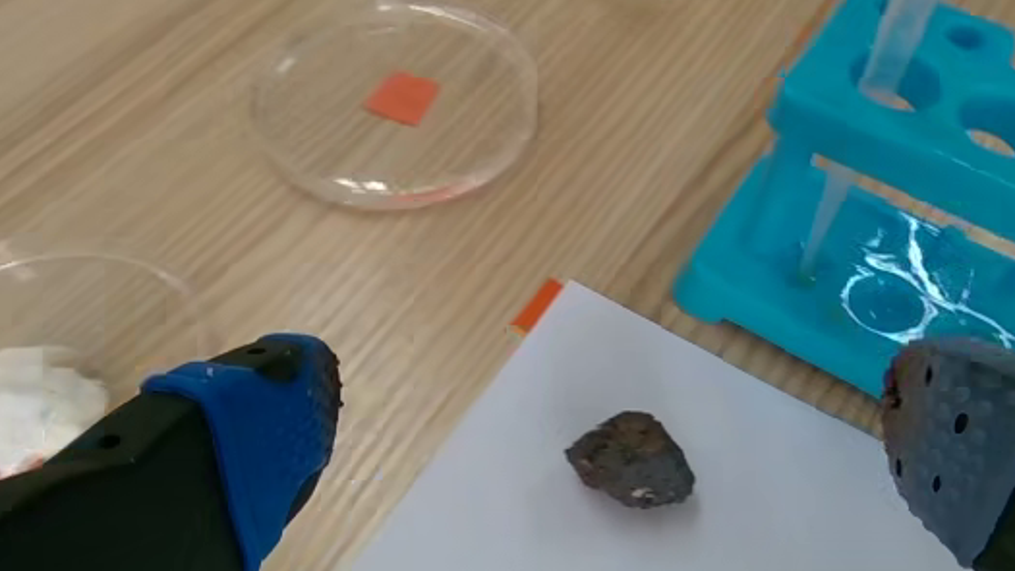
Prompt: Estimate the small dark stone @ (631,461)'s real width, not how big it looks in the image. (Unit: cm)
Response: 2.1cm

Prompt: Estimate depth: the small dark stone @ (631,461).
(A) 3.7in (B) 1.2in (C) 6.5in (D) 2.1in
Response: (C)

